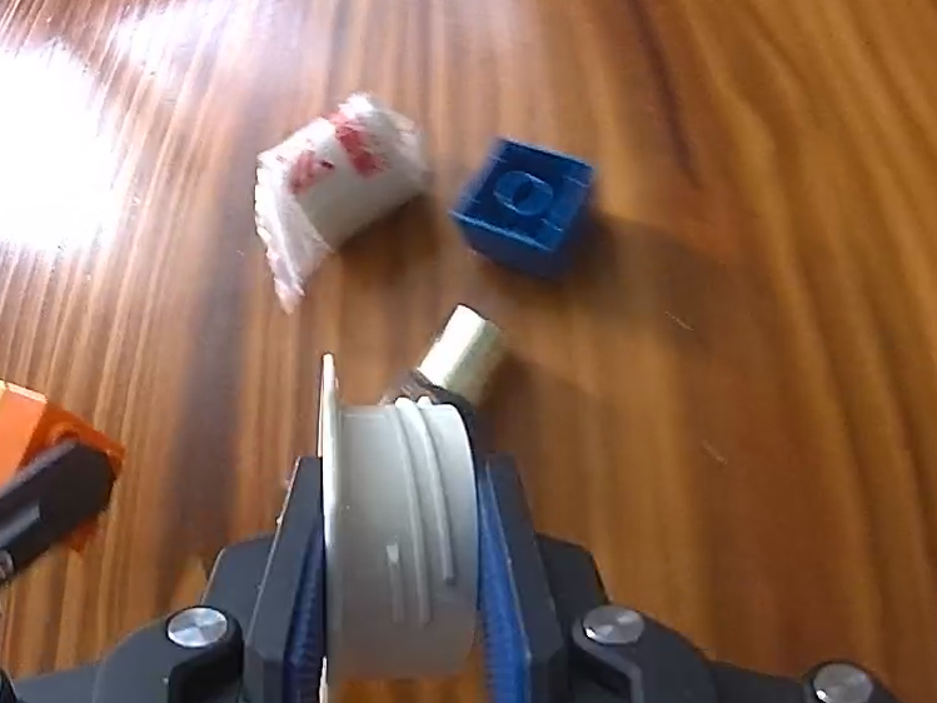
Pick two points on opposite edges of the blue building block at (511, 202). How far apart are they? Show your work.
Physical size ~ 3.7 cm
Endpoints: (466, 187), (582, 226)
Size in pixels = sqrt((582 - 466)**2 + (226 - 187)**2) = 122 px
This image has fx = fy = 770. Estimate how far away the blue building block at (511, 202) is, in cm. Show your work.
Depth = focal length * physical size / size in pixels = 770 * 3.7 / 122 = 23.4 cm
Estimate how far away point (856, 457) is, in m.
0.173
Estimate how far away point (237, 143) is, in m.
0.314
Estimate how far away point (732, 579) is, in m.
0.171
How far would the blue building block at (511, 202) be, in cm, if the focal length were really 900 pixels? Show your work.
Depth = focal length * physical size / size in pixels = 900 * 3.7 / 122 = 27.3 cm
